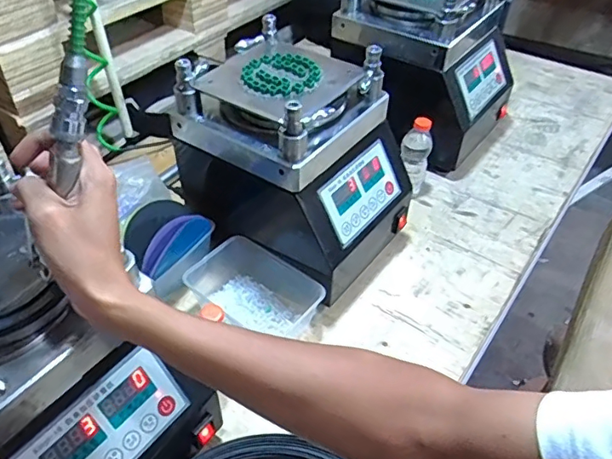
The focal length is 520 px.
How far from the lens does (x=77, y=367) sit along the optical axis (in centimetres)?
43.9

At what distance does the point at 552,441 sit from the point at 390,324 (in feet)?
1.504

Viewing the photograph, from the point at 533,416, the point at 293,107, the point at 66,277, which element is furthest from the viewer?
the point at 293,107

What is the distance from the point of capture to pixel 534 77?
4.252 feet

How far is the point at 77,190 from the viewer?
37.1 centimetres

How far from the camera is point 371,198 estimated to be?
75.0cm

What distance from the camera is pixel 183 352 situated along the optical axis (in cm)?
35.8

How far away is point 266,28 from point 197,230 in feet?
1.027

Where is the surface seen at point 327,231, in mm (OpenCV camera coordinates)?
(27, 3, 691)

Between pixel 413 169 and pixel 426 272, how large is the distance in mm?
202

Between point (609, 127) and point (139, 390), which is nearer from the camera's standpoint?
point (139, 390)

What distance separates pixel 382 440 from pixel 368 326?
1.270 ft

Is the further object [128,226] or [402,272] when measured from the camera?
[402,272]

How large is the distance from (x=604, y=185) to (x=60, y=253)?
244.9cm

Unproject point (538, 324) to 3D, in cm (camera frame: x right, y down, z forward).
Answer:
(76.0, 31.7, 175.0)

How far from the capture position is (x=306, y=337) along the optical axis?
73.0 centimetres

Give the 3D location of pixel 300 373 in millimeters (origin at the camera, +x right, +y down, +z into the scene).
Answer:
(-4, 100, 359)

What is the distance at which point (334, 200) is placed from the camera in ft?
2.287

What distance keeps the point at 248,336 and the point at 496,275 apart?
1.862 feet

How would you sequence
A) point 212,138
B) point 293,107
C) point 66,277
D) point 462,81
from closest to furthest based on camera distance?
point 66,277
point 293,107
point 212,138
point 462,81

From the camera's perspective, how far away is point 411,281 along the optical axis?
815 mm

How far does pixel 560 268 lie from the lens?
1925 millimetres

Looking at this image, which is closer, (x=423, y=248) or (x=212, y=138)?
(x=212, y=138)
